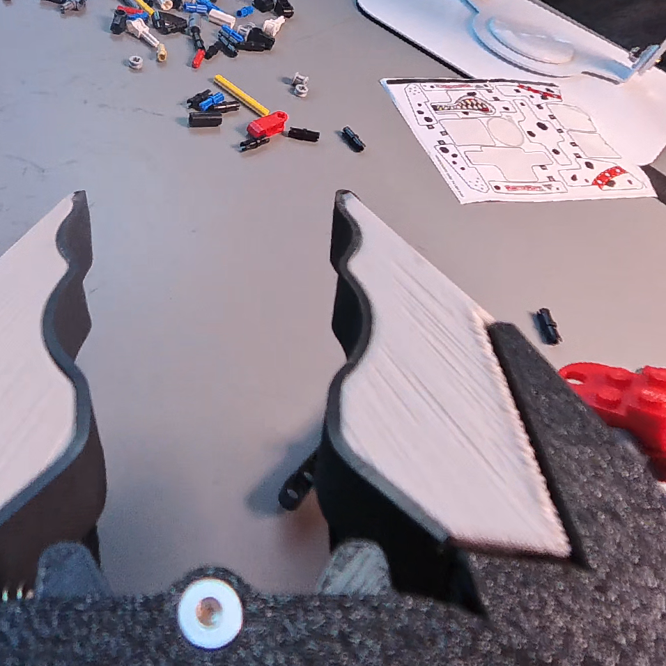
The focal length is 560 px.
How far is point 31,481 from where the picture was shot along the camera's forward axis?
64 millimetres

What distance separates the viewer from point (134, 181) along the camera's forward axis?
9.21 inches

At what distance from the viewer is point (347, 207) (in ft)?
0.416

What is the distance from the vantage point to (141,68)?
278 millimetres

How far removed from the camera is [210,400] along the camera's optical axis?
194mm

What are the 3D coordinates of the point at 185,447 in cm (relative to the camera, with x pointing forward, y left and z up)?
(18.2, 5.0, -3.6)

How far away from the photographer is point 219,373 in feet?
0.658

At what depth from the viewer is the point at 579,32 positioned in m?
0.469

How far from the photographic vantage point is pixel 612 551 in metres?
0.073

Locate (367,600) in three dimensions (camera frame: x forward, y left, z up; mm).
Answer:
(59, -2, -25)

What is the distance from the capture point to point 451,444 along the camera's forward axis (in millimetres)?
80
